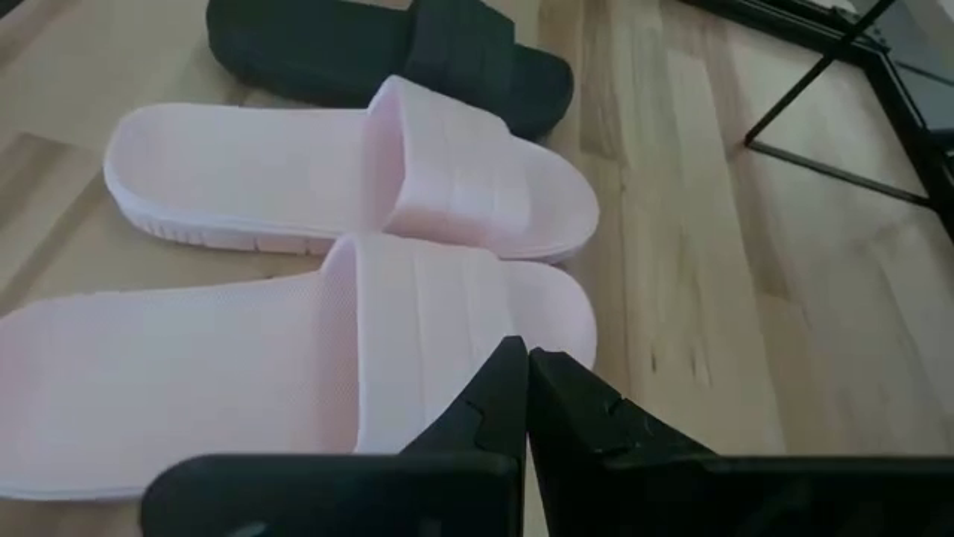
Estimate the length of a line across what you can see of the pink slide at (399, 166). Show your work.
Real size ≈ 24.4 cm
Edges: (106, 156), (578, 173)
Size in the image = √((578 − 106)² + (173 − 156)²) = 472 px
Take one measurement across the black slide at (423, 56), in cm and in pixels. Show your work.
Real size ≈ 23.8 cm
Edges: (208, 22), (573, 80)
Size in the image = √((573 − 208)² + (80 − 22)²) = 370 px
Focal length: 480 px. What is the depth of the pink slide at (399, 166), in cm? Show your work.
Distance from the camera = focal length × real size ÷ size in the image = 480 × 24.4 ÷ 472 = 24.8 cm
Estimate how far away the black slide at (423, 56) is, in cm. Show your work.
Distance from the camera = focal length × real size ÷ size in the image = 480 × 23.8 ÷ 370 = 30.9 cm
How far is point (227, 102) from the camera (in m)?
0.294
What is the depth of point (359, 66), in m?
0.299
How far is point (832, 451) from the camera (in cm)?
27.9
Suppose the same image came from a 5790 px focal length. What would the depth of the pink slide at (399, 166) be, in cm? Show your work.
Distance from the camera = focal length × real size ÷ size in the image = 5790 × 24.4 ÷ 472 = 299.3 cm
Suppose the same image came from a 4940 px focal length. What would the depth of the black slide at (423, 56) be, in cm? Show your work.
Distance from the camera = focal length × real size ÷ size in the image = 4940 × 23.8 ÷ 370 = 317.8 cm
